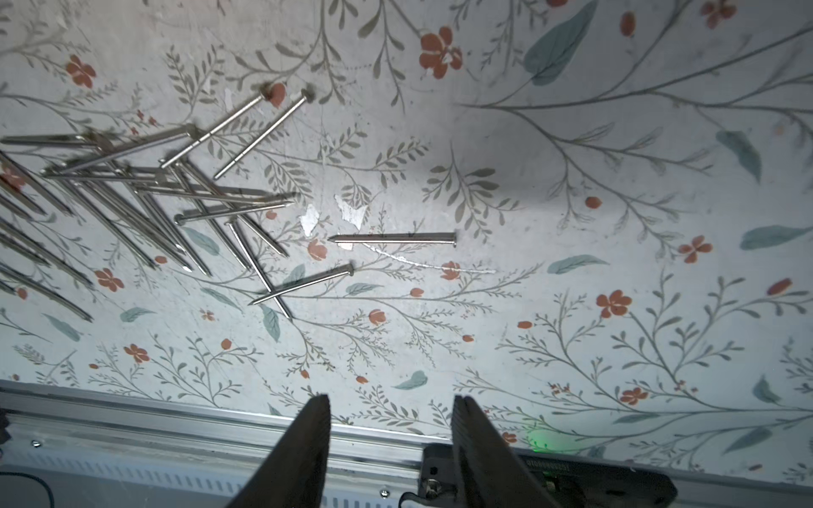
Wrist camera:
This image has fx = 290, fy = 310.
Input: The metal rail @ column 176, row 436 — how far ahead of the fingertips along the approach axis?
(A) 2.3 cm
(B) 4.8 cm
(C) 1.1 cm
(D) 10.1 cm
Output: D
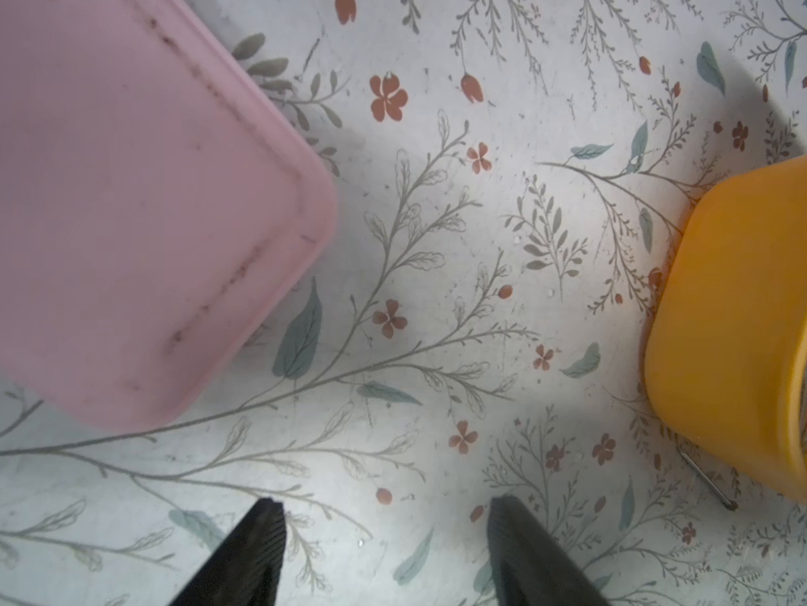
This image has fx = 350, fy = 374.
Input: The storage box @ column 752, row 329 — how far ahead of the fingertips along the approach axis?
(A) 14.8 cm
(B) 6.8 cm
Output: B
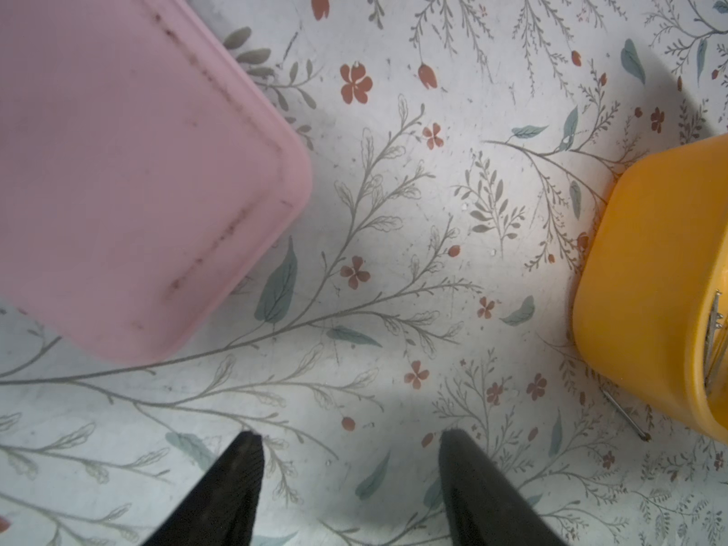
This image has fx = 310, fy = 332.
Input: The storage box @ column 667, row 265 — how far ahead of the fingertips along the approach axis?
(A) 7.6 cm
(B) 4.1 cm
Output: A
